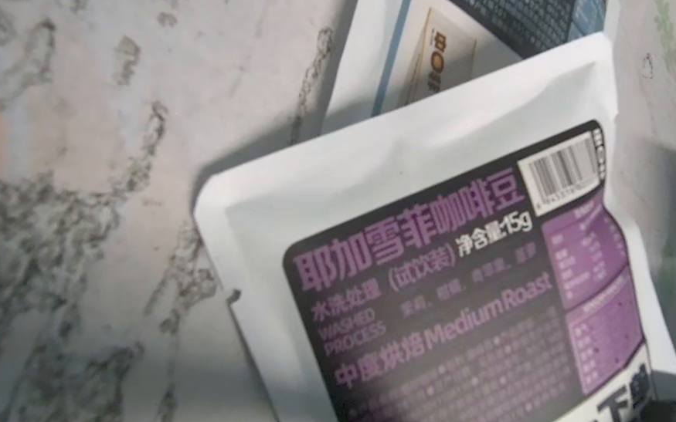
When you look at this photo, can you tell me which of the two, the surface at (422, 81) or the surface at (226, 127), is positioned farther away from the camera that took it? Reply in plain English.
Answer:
The surface at (422, 81) is farther.
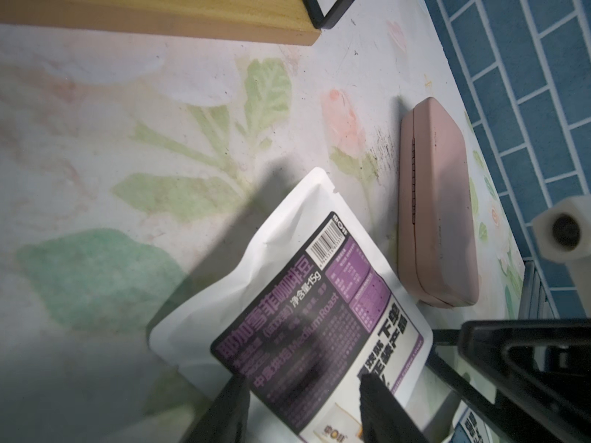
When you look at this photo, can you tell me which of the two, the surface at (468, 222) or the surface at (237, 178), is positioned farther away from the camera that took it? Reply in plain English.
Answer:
The surface at (468, 222) is farther.
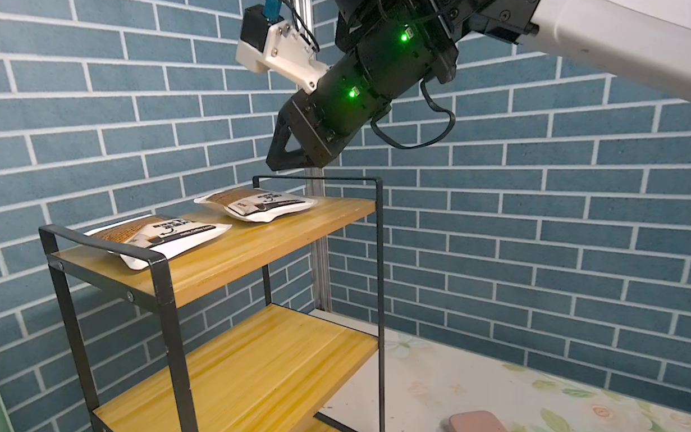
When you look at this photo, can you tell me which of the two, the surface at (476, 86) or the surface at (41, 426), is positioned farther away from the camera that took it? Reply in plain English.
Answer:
The surface at (476, 86) is farther.
